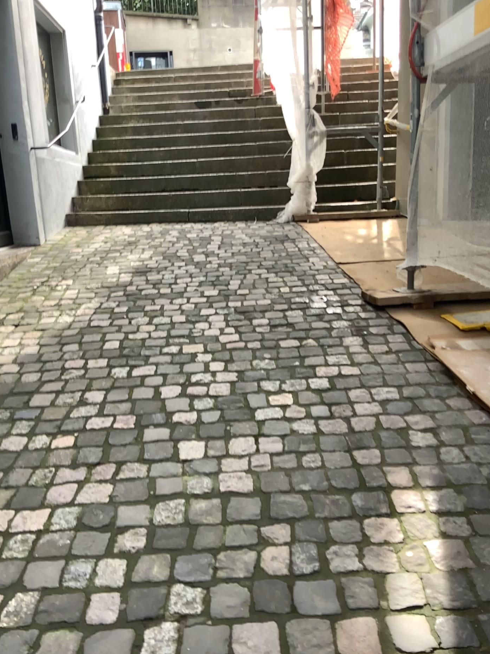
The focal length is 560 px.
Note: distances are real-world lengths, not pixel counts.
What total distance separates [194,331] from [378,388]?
1.02 m

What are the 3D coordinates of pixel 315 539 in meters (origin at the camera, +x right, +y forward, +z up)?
(0.18, 1.45, -0.55)

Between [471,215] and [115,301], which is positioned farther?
[115,301]

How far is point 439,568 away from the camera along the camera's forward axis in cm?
135

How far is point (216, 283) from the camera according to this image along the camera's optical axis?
3.53 metres

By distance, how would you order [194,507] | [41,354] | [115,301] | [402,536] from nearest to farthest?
[402,536]
[194,507]
[41,354]
[115,301]

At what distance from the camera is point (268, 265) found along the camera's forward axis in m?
3.90

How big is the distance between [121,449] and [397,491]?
0.90m

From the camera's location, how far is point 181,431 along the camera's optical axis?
1967 mm

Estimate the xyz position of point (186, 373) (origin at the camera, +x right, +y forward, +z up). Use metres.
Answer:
(-0.25, 2.39, -0.20)

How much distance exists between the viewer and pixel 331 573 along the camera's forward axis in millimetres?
1343

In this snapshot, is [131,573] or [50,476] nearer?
[131,573]

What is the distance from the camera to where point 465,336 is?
97.7 inches

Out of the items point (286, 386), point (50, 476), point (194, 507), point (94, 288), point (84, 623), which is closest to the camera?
point (84, 623)

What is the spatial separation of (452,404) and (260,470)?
79 cm

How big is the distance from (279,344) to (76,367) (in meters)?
0.93

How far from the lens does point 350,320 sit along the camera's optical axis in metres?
2.85

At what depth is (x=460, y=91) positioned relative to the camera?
2.35m

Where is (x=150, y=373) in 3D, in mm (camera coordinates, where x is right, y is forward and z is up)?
(-410, 2404, -199)

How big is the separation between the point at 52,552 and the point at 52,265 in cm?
298

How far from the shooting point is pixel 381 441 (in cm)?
185

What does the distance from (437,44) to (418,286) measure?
4.00 feet

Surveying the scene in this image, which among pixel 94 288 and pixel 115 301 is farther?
pixel 94 288
